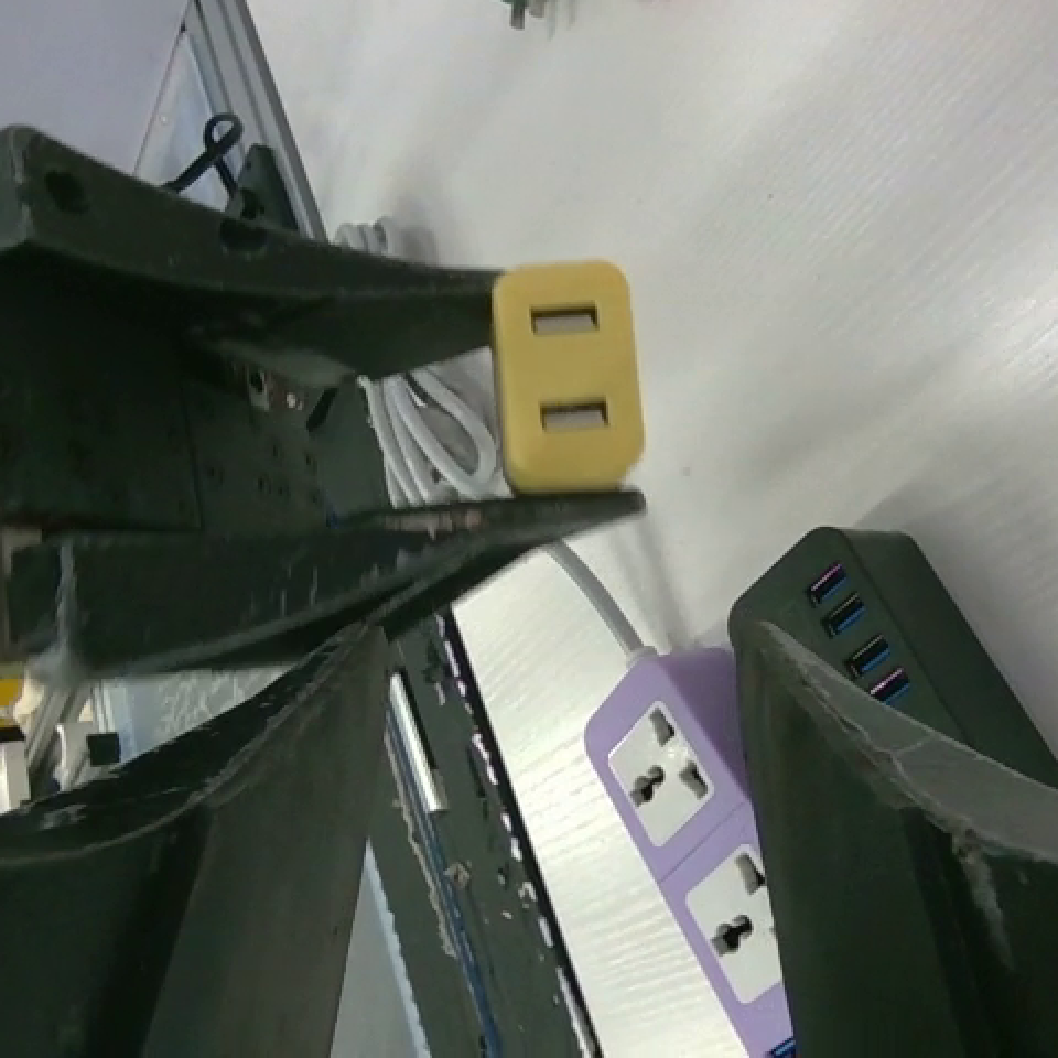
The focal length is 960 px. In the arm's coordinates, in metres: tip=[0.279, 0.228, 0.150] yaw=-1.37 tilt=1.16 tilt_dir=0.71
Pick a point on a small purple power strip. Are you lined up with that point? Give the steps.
Small purple power strip: pixel (660, 728)
Going straight down, the gripper lands at: (960, 612)
Error right in the image ≈ -0.087 m
Error up in the image ≈ -0.037 m
Image right, in the arm's axes = (cos(yaw), sin(yaw)) = (cos(-1.37), sin(-1.37)) = (0.199, -0.980)
Image up, in the arm's axes = (-sin(yaw), cos(yaw)) = (0.980, 0.199)
Move = error right × image right + error up × image up = -0.087 × (0.199, -0.980) + (-0.037) × (0.980, 0.199) = (-0.054, 0.078) m
Goal = tip + move = (0.279, 0.228) + (-0.054, 0.078) = (0.225, 0.306) m
Length of the move = √((-0.054)² + 0.078²) = 0.095 m
Lined up (within 0.02 m)? 0.095 ≥ 0.02, so no
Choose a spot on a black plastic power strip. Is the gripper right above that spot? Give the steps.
Black plastic power strip: pixel (849, 594)
Going straight down, the gripper lands at: (960, 612)
Error right in the image ≈ -0.018 m
Error up in the image ≈ 0.005 m
Image right, in the arm's axes = (cos(yaw), sin(yaw)) = (cos(-1.37), sin(-1.37)) = (0.199, -0.980)
Image up, in the arm's axes = (-sin(yaw), cos(yaw)) = (0.980, 0.199)
Move = error right × image right + error up × image up = -0.018 × (0.199, -0.980) + 0.005 × (0.980, 0.199) = (0.001, 0.019) m
Goal = tip + move = (0.279, 0.228) + (0.001, 0.019) = (0.280, 0.247) m
Length of the move = √(0.001² + 0.019²) = 0.019 m
Lined up (within 0.02 m)? 0.019 < 0.02, so yes
